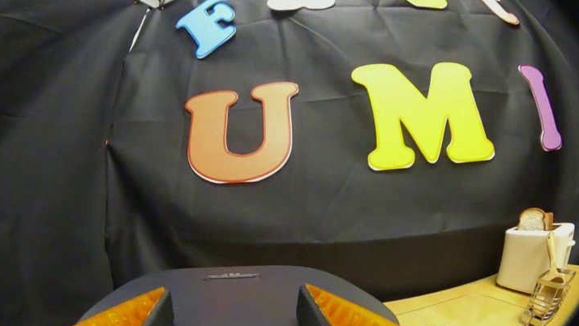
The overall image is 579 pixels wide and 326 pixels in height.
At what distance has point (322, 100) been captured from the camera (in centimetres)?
60.3

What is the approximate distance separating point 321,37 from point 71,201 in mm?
856

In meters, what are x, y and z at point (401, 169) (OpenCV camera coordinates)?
(0.249, 0.011, 0.534)

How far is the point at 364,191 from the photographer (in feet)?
1.76

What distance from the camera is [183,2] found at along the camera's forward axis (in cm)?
80.1

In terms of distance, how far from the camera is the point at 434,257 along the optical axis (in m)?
0.48

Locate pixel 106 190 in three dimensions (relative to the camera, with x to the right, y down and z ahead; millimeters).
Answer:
(-516, 83, 594)

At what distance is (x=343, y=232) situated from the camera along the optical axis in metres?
0.52

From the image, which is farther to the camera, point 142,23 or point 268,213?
point 142,23

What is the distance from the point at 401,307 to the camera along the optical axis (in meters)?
0.44

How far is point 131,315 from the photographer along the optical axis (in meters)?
0.09

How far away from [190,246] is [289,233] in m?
0.25

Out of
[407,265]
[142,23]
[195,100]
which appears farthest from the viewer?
[142,23]

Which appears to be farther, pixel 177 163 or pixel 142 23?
pixel 142 23

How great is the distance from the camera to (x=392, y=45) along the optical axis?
0.58m

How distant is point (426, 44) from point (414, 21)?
4.23 inches

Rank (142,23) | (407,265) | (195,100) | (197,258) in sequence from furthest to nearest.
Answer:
(142,23) → (195,100) → (197,258) → (407,265)

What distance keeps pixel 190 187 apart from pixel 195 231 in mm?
122

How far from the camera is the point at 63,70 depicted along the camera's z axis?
519mm

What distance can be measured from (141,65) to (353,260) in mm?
926

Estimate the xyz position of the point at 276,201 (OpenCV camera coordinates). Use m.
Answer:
(-0.028, 0.095, 0.556)

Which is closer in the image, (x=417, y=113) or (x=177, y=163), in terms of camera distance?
(x=417, y=113)

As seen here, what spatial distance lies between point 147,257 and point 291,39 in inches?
31.62
